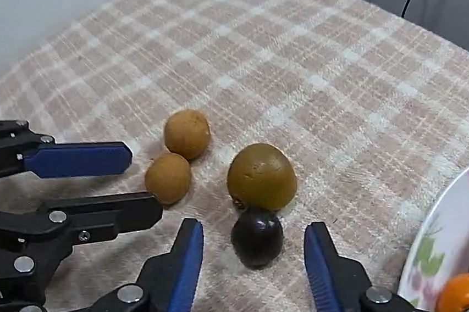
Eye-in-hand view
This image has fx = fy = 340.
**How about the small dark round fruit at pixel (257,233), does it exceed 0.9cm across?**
Yes

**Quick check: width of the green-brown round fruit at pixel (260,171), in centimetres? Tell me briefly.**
Something like 3.2cm.

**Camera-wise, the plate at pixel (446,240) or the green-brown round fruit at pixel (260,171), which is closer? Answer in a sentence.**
The plate is nearer the lens.

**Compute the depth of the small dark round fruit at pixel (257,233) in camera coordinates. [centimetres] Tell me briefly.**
Somewhere near 14.1cm.

